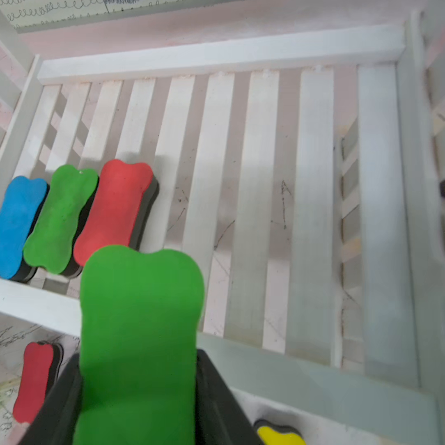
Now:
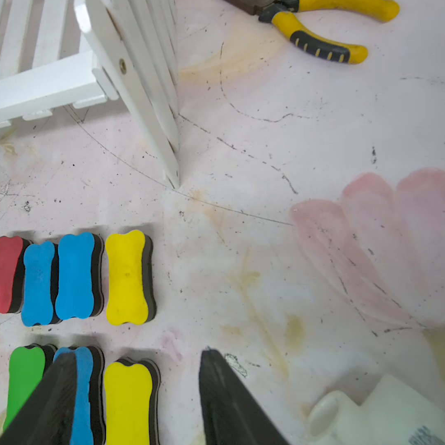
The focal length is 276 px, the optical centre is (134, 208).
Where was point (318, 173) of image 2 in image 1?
out of view
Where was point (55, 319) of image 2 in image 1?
out of view
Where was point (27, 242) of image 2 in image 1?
hidden
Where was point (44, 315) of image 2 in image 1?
out of view
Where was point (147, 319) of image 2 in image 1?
out of view
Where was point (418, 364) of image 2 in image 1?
out of view
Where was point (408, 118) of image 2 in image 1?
out of view
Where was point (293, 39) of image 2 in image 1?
out of view
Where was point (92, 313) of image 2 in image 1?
out of view
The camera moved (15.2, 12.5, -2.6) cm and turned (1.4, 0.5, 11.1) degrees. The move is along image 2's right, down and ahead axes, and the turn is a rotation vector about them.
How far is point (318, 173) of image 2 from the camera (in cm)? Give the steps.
In image 1: out of view, so can't triangulate
Estimated depth ~ 21.5 cm
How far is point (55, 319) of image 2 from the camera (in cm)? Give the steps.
In image 1: out of view, so can't triangulate
Estimated depth ~ 24.7 cm
